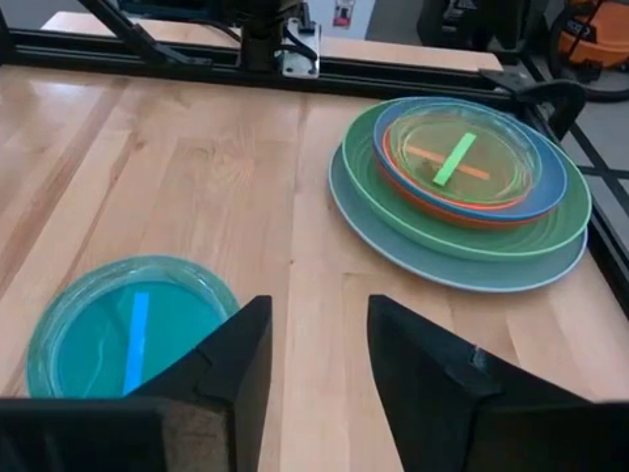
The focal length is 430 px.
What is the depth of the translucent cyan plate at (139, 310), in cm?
31.4
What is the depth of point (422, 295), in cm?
37.4
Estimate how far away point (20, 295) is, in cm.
34.7
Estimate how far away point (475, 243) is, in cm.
37.5
